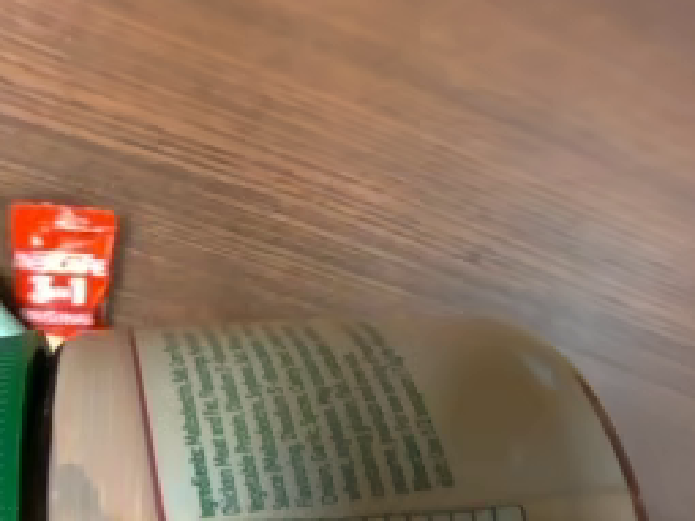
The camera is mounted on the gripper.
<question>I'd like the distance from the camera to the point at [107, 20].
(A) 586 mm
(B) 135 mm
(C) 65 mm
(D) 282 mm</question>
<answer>D</answer>
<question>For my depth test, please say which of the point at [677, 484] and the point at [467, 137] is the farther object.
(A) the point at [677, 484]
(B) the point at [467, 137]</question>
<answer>A</answer>
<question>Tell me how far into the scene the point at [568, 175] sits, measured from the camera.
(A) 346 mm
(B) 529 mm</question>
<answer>A</answer>
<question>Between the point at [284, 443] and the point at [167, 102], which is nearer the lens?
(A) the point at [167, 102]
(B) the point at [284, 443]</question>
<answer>B</answer>
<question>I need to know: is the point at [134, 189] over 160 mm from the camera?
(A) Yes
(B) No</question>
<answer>A</answer>
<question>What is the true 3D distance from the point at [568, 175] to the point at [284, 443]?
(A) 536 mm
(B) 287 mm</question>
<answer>B</answer>
